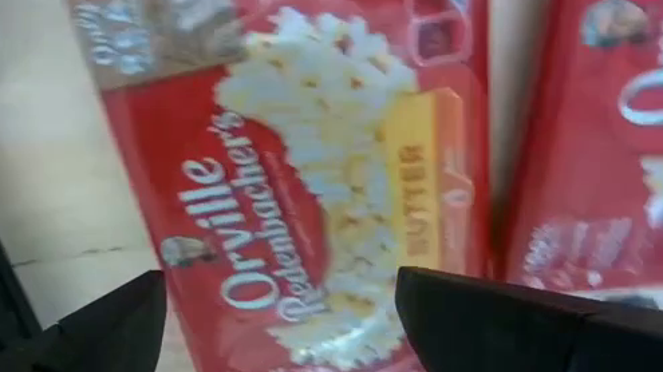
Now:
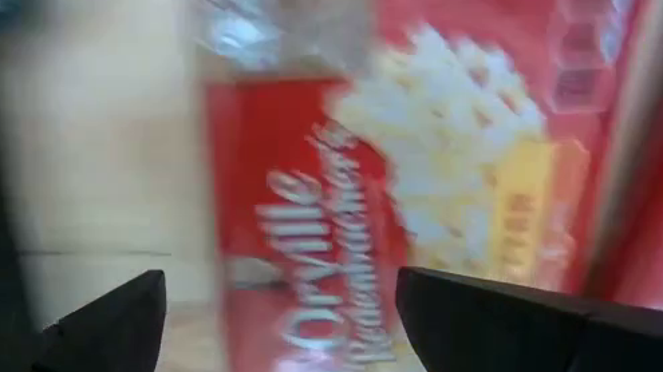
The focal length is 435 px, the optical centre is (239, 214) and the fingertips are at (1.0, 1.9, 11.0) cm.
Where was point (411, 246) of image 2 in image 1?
[320, 208]
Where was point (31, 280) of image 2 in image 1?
[14, 288]
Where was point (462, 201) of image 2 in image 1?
[356, 160]
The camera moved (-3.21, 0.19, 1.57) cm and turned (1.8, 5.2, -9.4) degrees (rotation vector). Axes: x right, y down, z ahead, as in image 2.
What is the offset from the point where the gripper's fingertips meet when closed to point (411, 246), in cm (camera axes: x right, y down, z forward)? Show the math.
Same point in image 1: (320, 208)
Lens distortion: small
Corrected for the turn = (320, 208) rotated by (-1.8, -5.2, 9.4) degrees = (279, 232)
Shift in x = 279 - 411 = -132 px
Pixels from centre = 279 - 239 = 40 px
Depth = (focal length × move right - pixels from centre × move ahead) / shift = (435 × (-3.21) - 40 × 1.57) / (-132) = (-1396.35 - 62.8) / (-132) = -1459.15 / (-132) = 11.1 cm
Right of the camera = (x - centre x) × depth / focal length = (411 - 239) × 11.1 / 435 = 4.4 cm
Down from the camera = (y - centre y) × depth / focal length = (246 - 214) × 11.1 / 435 = 0.8 cm
Offset = (right, down, depth) - fingertips = (4.4, 0.8, 11.1) - (1.0, 1.9, 11.0) = (3.4, -1.1, 0.1) cm
Between the fingers? maybe
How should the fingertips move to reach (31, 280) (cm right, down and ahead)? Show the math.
Same point in image 1: (14, 288)
Lens distortion: small
Corrected for the turn = (14, 288) rotated by (-1.8, -5.2, 9.4) degrees = (-51, 263)
Shift in x = -51 - 31 = -82 px
Pixels from centre = -51 - 239 = -290 px
Depth = (focal length × move right - pixels from centre × move ahead) / shift = (435 × (-3.21) - (-290) × 1.57) / (-82) = (-1396.35 - (-455.3)) / (-82) = -941.05 / (-82) = 11.5 cm
Right of the camera = (x - centre x) × depth / focal length = (31 - 239) × 11.5 / 435 = -5.5 cm
Down from the camera = (y - centre y) × depth / focal length = (280 - 214) × 11.5 / 435 = 1.7 cm
Offset = (right, down, depth) - fingertips = (-5.5, 1.7, 11.5) - (1.0, 1.9, 11.0) = (-6.5, -0.2, 0.5) cm
Between the fingers? no
